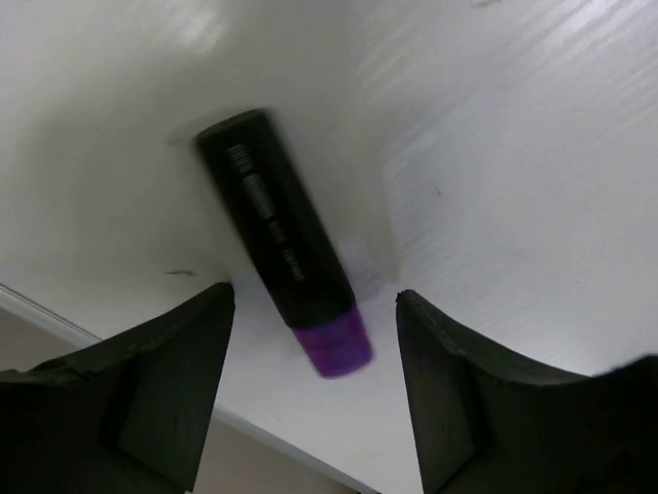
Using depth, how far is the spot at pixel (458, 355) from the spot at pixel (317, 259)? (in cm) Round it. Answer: 5
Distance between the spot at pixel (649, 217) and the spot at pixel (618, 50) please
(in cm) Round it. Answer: 7
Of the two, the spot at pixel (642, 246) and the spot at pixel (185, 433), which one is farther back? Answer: spot at pixel (642, 246)
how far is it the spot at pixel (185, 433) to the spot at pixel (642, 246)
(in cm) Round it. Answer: 18
